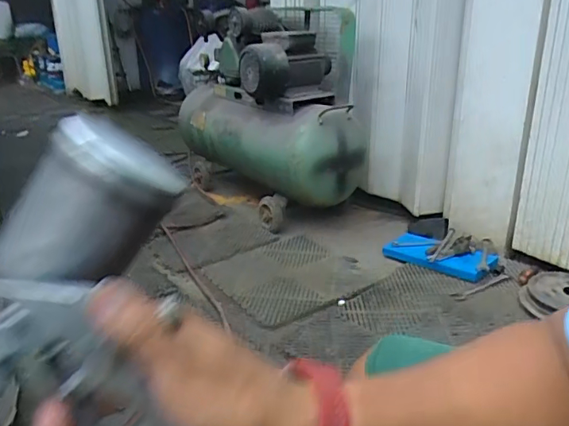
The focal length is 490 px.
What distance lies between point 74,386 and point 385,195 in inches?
66.49

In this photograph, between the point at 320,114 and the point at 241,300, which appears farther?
the point at 320,114

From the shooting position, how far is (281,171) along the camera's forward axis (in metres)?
1.61

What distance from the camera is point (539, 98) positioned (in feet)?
4.09

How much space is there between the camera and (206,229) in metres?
1.74

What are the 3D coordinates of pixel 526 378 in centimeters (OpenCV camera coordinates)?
(15.8, 10.8, 31.9)

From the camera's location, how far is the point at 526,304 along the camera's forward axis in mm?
1232

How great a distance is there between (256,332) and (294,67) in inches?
33.21

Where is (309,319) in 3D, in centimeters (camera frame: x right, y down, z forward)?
(6.4, 27.3, 125.7)

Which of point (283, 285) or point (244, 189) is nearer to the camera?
point (283, 285)

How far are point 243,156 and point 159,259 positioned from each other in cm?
47.2

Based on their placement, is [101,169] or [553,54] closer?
[101,169]

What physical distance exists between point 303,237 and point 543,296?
0.76 metres

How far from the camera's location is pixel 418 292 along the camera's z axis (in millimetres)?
1329

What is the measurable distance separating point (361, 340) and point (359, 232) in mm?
659

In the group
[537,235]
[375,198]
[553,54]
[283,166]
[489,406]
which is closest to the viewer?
[489,406]

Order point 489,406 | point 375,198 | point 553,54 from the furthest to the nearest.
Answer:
point 375,198 > point 553,54 > point 489,406

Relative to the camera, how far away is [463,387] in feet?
1.03

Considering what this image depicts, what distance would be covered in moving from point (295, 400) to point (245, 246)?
4.572ft

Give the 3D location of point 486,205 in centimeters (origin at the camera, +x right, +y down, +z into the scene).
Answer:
(63.7, -2.4, 153.8)

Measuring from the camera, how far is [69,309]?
0.25 m

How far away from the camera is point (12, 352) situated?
254mm

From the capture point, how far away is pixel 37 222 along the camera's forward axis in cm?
27.4
